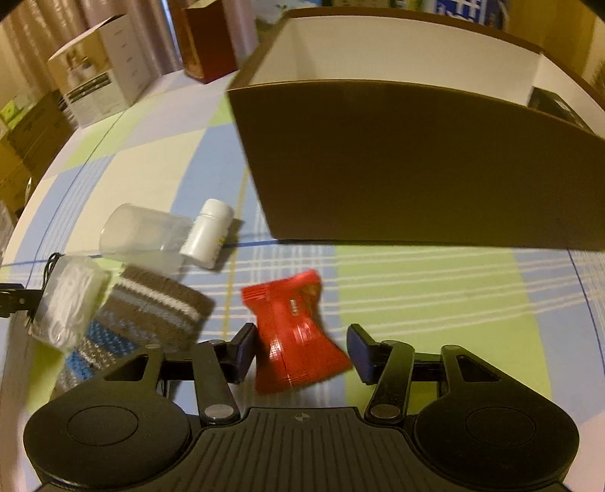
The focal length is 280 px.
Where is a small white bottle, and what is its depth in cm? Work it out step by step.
Location: (206, 236)
Opposite edges: (192, 225), (226, 242)
Apparent size = √((226 - 192)² + (242 - 225)²) = 38 px
Actual size ≈ 2.8 cm
Distance from the camera = focal length · actual size / apparent size = 280 · 2.8 / 38 = 20.6 cm
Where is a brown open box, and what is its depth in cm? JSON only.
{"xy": [416, 162], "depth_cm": 13.1}
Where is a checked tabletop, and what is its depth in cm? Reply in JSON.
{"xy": [416, 287], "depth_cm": 18.1}
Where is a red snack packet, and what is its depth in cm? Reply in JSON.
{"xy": [295, 333], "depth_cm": 14.1}
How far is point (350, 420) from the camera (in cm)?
5.5
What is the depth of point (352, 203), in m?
0.165
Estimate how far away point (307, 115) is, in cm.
11.5
